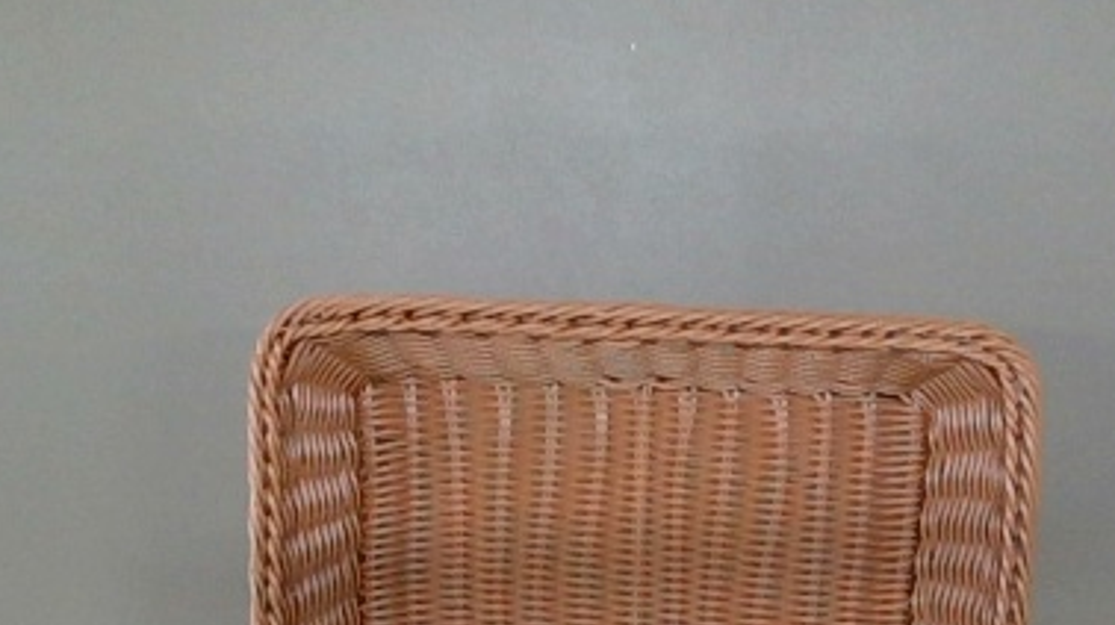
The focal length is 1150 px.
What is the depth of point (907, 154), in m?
0.535
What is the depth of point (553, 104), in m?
0.536
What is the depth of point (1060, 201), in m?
0.537
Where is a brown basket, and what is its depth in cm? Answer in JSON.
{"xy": [615, 573], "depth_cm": 56.0}
